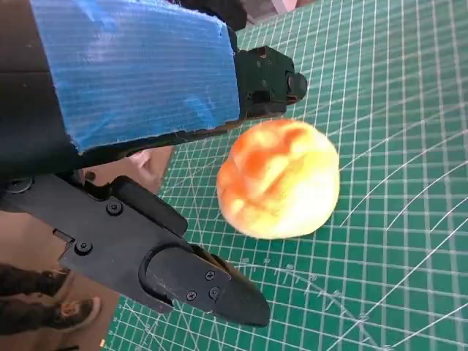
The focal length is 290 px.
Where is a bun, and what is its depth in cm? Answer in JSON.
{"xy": [278, 178], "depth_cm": 15.6}
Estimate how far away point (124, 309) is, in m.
0.227
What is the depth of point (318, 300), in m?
0.158
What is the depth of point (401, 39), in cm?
20.9
